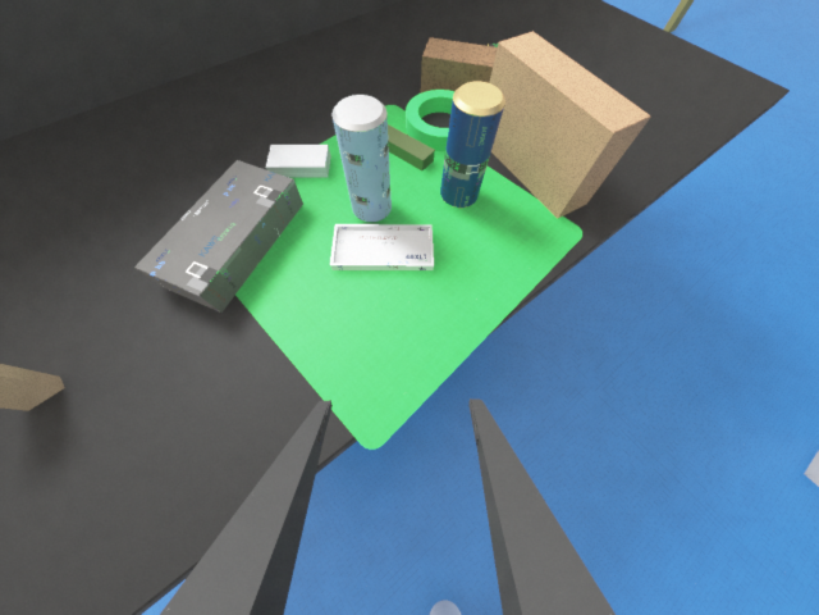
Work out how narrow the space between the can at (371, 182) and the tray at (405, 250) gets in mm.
9 millimetres.
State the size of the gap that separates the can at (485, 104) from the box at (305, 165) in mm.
161 millimetres.
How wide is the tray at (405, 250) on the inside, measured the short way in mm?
56 millimetres.
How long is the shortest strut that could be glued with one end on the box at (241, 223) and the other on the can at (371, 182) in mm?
67 millimetres.
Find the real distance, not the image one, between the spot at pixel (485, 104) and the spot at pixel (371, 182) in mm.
138 millimetres.
